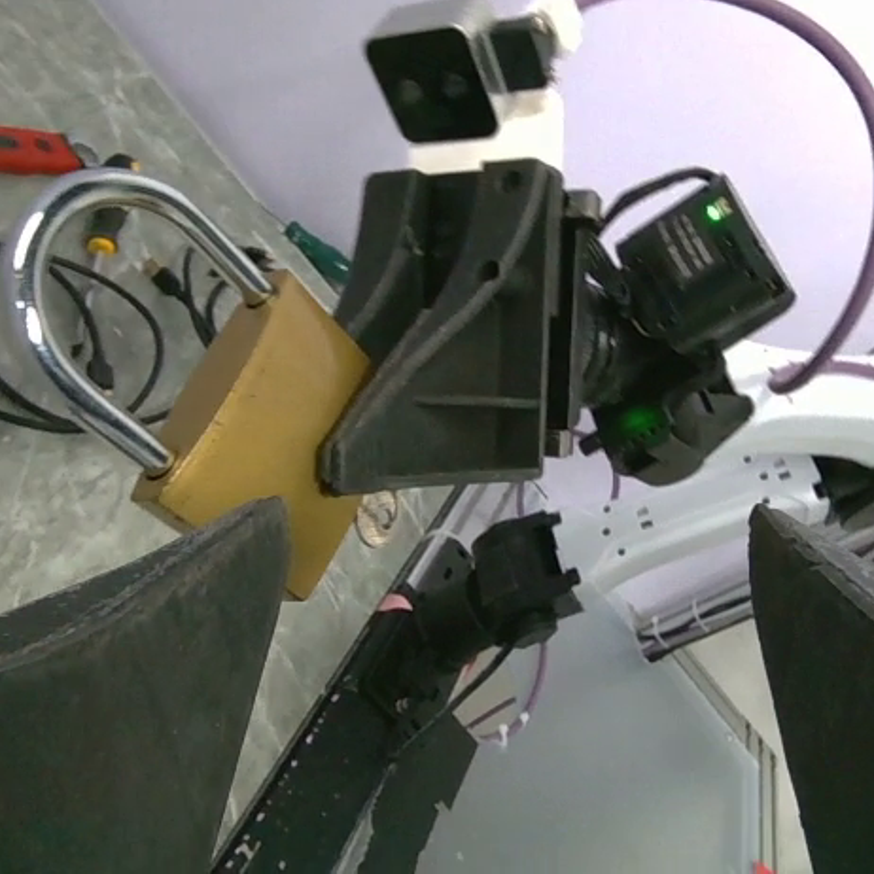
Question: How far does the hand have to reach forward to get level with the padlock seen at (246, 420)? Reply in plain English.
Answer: About 3 cm, forward only.

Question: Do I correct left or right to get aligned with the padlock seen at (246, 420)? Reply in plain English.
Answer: From what I can see, left.

